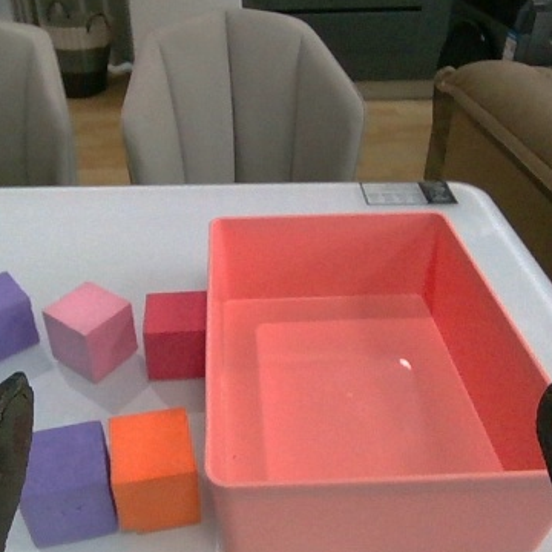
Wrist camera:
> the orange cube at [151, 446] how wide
approx. 58 mm
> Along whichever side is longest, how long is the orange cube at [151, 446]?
approx. 85 mm
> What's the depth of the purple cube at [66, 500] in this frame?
approx. 419 mm
